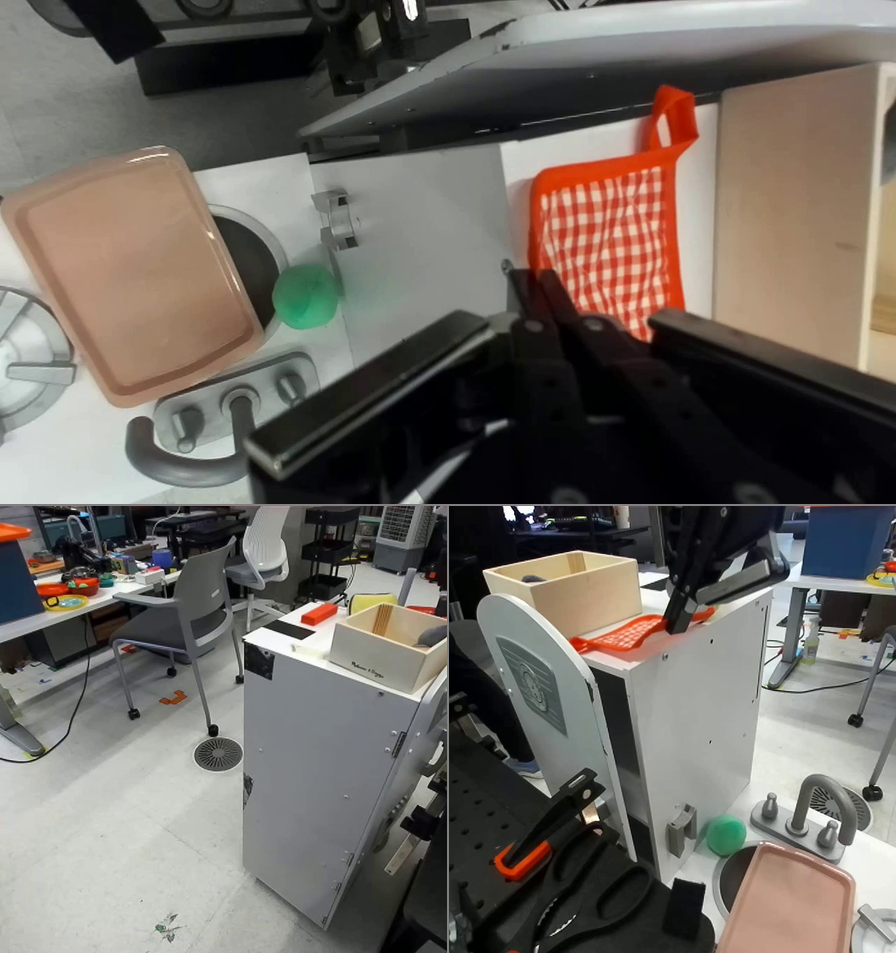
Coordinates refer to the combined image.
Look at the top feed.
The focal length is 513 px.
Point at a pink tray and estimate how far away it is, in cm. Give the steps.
Pixel: (133, 273)
Endpoints: (82, 165), (191, 385)
Size in pixels = sqrt((191 - 82)^2 + (385 - 165)^2) = 246 px
Physical size: about 22.2 cm
Distance from the camera = focal length * physical size / size in pixels = 513 * 22.2 / 246 = 46.3 cm
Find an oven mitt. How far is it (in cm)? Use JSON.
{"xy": [608, 239], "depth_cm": 20.1}
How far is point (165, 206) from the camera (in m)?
0.475
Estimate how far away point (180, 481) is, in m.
0.361
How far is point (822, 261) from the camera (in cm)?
19.6
